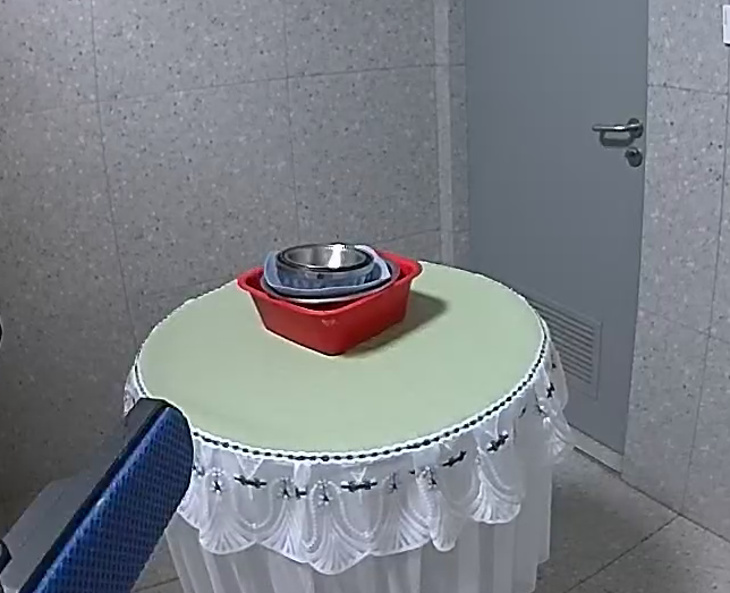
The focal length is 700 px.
How far is the round table at (344,392) from the red square basin at (332,310)?
[a] 0.12 m [b] 0.07 m
[a]

Which one is closer up, the blue-grey plate at (272,278) or the surface at (202,237)?
[a] the surface at (202,237) [b] the blue-grey plate at (272,278)
[b]

Using depth, how far is the surface at (550,277) from the grey door at (559,69)?
[a] 0.33 m [b] 0.67 m [c] 1.34 m
[b]

What's the distance from my viewpoint to the surface at (76,1)?
[a] 0.79 m [b] 3.77 m [c] 8.23 m [d] 1.73 m
[d]

distance from the surface at (143,113) to the blue-grey plate at (272,278)?
[a] 1.89 m [b] 1.18 m
[b]

Can you tell me which is farther away, the grey door at (559,69) or the round table at (344,392)?
[a] the grey door [b] the round table
[a]

